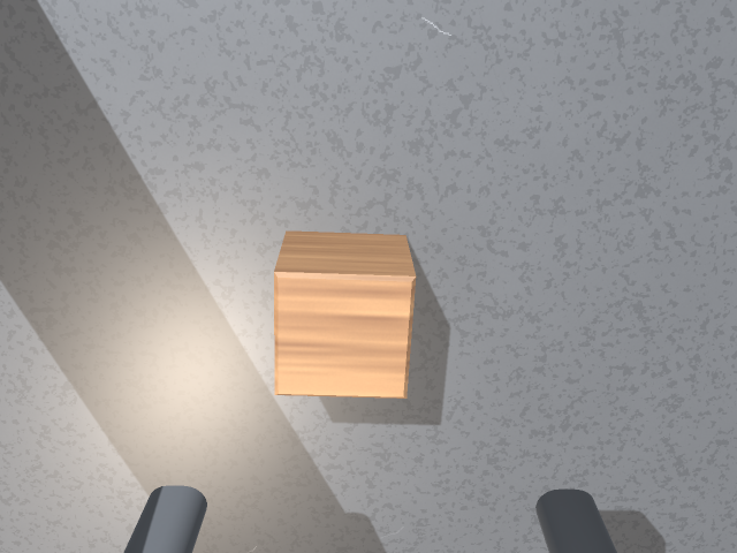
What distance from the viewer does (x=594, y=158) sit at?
0.23m

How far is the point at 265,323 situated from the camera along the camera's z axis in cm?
25.1

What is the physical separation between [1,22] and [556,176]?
0.19 m

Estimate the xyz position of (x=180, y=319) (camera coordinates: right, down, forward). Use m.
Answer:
(-0.070, 0.016, 0.250)

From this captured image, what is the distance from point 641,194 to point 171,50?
0.17 m

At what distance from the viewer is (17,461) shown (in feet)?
0.89

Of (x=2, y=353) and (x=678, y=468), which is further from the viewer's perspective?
(x=678, y=468)

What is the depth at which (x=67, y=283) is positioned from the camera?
243 millimetres

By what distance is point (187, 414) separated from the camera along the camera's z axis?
0.869 ft

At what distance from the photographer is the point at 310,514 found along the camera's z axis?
0.28 meters

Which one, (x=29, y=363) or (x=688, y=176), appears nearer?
(x=688, y=176)

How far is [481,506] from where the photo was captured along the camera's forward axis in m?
0.28

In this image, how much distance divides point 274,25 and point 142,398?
0.486 feet

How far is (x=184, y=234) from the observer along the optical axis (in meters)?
0.24

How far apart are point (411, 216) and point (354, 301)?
49 mm

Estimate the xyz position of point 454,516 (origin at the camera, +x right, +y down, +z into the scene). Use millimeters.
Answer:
(37, 103, 287)
